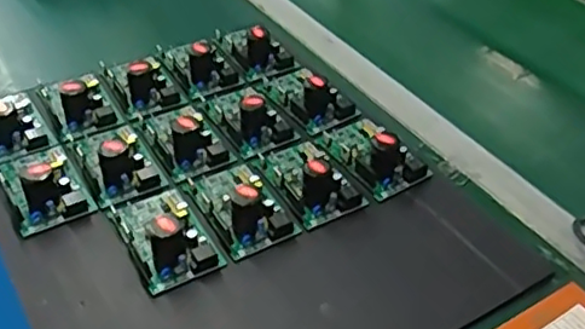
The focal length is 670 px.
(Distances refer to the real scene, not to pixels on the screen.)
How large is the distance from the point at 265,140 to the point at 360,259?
0.189 metres

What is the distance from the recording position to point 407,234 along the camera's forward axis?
2.107 feet

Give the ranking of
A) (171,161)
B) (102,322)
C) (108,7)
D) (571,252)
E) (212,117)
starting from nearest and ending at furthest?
(102,322)
(571,252)
(171,161)
(212,117)
(108,7)

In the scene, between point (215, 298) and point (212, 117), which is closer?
point (215, 298)

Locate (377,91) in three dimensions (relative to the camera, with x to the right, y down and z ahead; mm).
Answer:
(106, -91, 837)

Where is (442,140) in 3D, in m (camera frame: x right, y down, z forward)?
(0.169, -0.027, 0.758)

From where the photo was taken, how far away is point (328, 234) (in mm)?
642

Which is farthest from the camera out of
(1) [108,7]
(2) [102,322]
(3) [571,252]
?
(1) [108,7]

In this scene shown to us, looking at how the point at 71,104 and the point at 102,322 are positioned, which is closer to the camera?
the point at 102,322

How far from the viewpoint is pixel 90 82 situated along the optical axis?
0.798 meters

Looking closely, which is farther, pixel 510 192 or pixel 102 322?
pixel 510 192

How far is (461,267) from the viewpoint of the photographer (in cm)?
60.2

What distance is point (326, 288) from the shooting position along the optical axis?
0.589m

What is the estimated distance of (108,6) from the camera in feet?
3.416

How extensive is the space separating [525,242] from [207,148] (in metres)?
0.332

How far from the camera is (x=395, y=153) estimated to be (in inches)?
26.79

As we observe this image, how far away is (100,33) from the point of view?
1.009 m

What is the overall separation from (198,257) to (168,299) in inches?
1.78

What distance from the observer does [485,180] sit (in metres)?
0.706

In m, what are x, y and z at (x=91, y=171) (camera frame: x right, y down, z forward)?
(-0.206, 0.007, 0.691)

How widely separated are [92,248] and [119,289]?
61 millimetres

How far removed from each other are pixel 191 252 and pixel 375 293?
0.546ft

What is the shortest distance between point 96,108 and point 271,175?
22.9 centimetres
